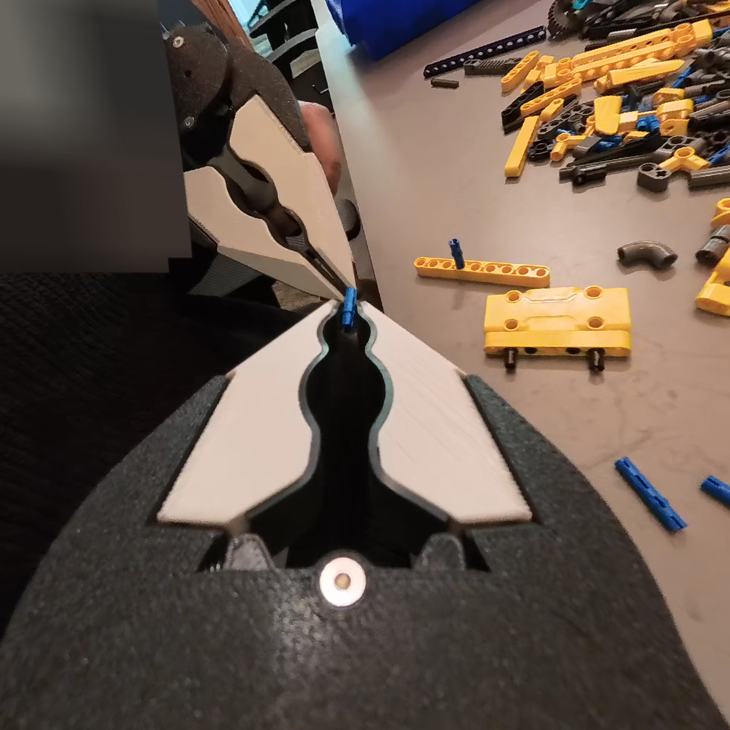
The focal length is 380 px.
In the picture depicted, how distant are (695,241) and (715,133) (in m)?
0.064

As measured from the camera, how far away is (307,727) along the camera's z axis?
0.043m

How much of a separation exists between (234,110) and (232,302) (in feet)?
0.493

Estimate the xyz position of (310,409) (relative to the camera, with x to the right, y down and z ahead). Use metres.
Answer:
(-0.013, 0.010, 0.087)

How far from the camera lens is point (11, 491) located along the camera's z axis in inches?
5.38

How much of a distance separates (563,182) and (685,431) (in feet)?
0.491

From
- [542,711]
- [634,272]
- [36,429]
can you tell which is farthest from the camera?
[634,272]

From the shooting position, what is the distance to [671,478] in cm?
13.2

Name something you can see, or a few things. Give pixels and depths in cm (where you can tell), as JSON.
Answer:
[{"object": "yellow panel", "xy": [557, 326], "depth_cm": 16.5}, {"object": "blue pin", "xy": [348, 312]}, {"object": "yellow beam", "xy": [481, 270], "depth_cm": 19.6}]

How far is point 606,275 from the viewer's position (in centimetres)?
17.6

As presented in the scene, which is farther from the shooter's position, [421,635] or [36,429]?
[36,429]

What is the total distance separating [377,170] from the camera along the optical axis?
0.299 m

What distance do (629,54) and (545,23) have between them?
12.3 cm

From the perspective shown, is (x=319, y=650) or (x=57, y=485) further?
(x=57, y=485)

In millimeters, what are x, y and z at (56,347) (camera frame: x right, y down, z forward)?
(-140, -8, 167)

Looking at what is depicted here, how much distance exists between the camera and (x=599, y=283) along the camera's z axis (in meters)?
0.176

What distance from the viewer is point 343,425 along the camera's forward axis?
0.724 ft

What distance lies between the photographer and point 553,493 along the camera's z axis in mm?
71
